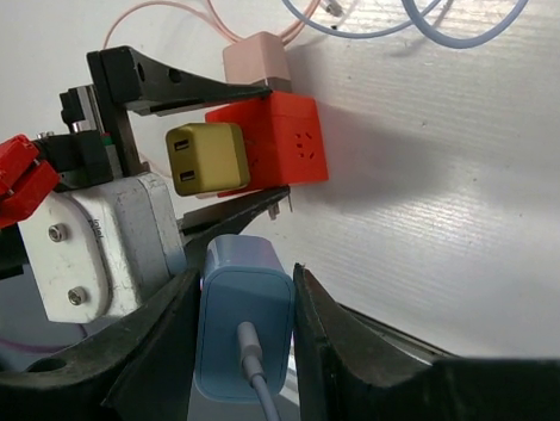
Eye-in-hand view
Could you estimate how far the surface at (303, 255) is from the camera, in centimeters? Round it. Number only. 36
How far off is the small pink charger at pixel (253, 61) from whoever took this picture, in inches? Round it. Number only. 13
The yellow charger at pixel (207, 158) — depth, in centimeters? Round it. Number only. 27
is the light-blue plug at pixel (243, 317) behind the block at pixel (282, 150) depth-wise no
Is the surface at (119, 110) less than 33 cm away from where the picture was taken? yes
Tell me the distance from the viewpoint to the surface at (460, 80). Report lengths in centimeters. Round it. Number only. 27
